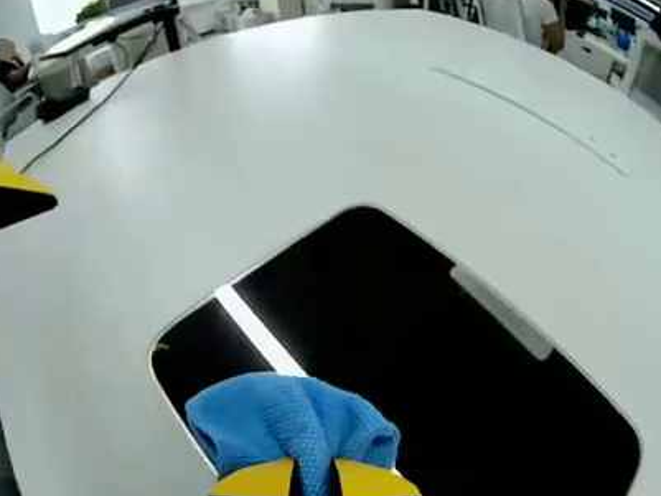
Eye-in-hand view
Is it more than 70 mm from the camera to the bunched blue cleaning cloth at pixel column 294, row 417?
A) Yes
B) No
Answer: A
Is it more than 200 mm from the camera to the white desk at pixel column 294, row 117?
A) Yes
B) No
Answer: A
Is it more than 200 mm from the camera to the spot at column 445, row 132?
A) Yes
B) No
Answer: A
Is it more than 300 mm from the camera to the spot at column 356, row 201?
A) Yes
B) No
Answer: B
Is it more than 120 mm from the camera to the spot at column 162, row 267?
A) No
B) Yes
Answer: B
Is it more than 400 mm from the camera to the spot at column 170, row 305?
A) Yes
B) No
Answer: B
